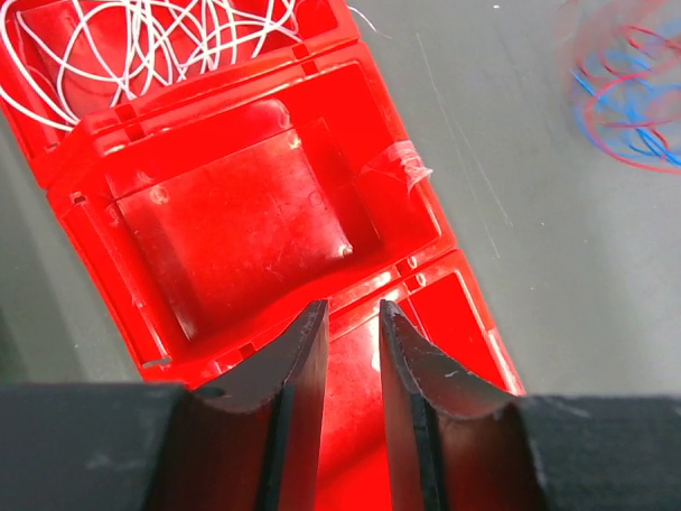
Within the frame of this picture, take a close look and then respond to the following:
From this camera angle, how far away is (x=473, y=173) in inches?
13.03

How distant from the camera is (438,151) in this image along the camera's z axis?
1.063ft

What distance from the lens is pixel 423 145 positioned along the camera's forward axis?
321 millimetres

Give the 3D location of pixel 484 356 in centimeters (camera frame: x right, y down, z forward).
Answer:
(7.8, 5.5, 23.5)

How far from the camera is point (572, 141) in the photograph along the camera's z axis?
14.03 inches

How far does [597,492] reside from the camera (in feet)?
0.094

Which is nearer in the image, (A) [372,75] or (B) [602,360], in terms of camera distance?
(A) [372,75]

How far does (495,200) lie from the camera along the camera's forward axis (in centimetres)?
33.5

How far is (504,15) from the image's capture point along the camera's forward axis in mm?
345

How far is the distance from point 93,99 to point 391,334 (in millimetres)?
249

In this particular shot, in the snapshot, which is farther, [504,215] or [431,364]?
[504,215]

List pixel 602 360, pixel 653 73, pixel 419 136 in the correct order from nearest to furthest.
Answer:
pixel 419 136 → pixel 602 360 → pixel 653 73

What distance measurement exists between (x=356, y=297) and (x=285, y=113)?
0.115 m

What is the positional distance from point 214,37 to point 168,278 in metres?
0.156

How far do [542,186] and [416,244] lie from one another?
0.169 m

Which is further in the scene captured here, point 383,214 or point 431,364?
point 383,214

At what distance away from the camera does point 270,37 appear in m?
0.247

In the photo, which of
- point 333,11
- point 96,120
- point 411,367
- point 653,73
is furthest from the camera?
point 653,73

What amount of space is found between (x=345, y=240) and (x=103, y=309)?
0.155 m

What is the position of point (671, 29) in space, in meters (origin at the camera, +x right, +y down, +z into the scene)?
(0.303, -0.207, 0.391)

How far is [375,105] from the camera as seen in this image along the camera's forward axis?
22.8 centimetres

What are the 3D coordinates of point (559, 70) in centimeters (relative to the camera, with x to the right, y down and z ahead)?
(18.2, -15.4, 35.6)
